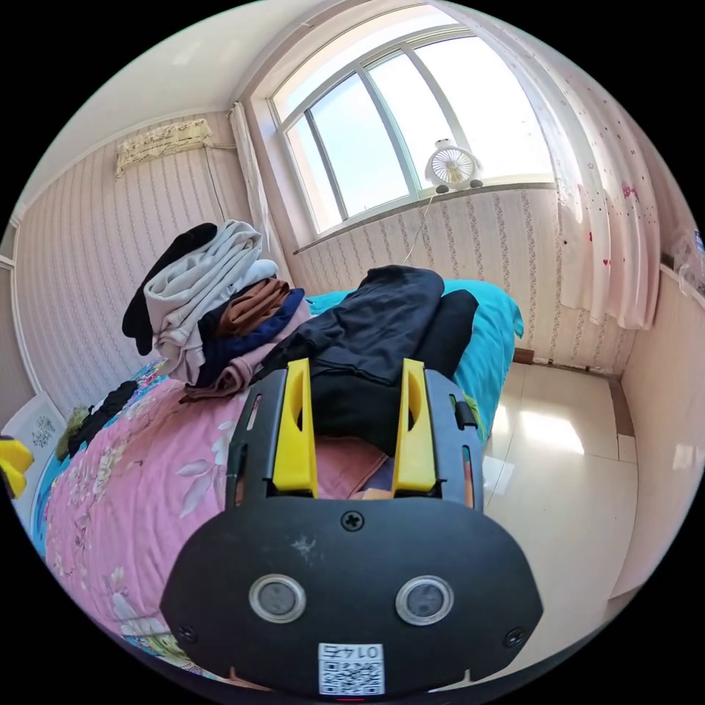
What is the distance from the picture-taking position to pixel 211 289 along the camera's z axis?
31.0cm

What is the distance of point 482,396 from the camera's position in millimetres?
254

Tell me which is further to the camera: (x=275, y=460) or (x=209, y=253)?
(x=209, y=253)

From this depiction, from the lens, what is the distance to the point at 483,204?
679mm

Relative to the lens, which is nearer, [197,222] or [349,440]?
[349,440]

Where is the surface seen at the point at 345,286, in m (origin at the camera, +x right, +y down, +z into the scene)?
(-0.057, -0.581, 1.616)

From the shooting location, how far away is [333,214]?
4.882ft

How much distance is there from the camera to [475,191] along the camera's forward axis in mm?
664

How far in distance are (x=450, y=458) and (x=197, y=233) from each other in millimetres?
456

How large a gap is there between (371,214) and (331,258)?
0.494 meters

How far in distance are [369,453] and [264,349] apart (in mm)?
305

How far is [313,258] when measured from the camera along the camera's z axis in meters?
1.666

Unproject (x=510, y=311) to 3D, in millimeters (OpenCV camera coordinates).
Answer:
(366, -110, 391)

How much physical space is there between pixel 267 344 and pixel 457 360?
0.355m

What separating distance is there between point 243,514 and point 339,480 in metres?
0.142

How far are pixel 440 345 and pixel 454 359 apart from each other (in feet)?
0.084

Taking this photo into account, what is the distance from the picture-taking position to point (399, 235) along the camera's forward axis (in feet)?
3.579

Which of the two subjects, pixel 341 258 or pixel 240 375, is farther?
pixel 341 258

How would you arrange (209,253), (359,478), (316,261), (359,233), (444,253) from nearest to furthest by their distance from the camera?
(359,478)
(209,253)
(444,253)
(359,233)
(316,261)

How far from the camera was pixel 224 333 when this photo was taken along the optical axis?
1.071 feet

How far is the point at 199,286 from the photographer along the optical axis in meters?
0.283

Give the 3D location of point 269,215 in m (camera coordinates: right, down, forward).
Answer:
(-0.746, -1.277, 1.502)

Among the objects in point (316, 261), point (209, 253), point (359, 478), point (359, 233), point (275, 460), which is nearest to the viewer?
point (275, 460)
